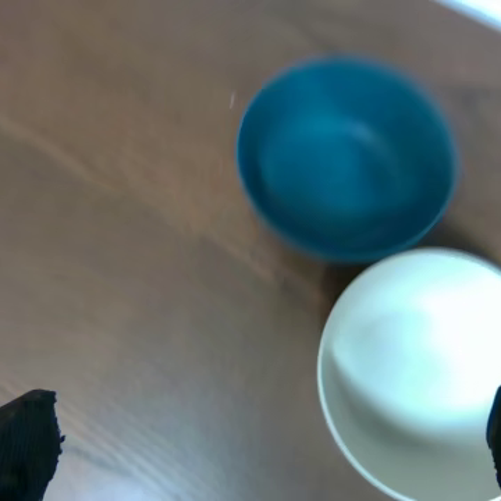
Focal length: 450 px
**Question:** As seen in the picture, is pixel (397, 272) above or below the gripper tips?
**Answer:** above

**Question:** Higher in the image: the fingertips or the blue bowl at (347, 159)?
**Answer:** the blue bowl at (347, 159)

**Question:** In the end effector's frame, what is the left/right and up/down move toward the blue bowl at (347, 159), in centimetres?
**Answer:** right by 7.4 and down by 3.3

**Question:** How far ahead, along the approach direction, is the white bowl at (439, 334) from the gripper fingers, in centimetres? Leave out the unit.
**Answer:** 23.2

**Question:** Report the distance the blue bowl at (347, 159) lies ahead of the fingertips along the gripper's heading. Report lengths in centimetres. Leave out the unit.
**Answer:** 33.3

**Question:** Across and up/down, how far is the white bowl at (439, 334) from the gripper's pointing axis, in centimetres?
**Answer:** right by 14.3 and down by 15.2

